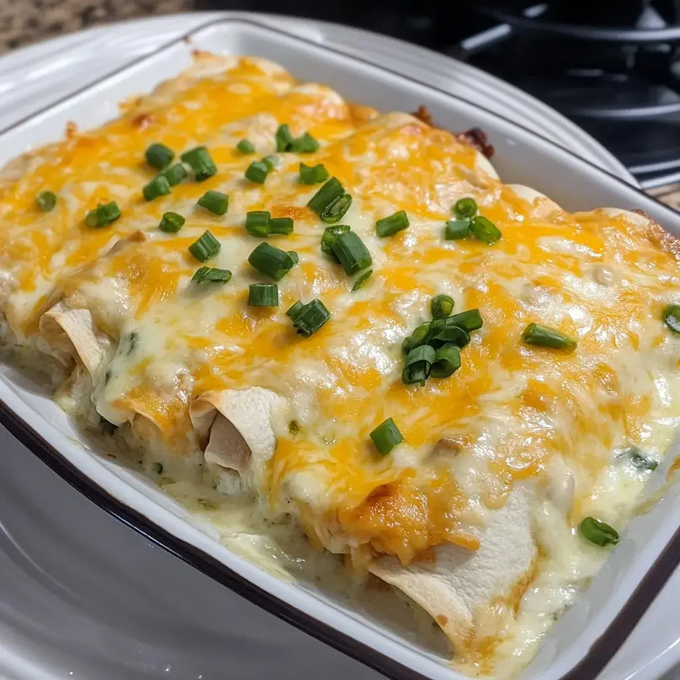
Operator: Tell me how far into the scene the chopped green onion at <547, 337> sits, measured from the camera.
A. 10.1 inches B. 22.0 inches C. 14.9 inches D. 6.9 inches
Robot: C.
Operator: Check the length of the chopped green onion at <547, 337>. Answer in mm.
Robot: 18 millimeters
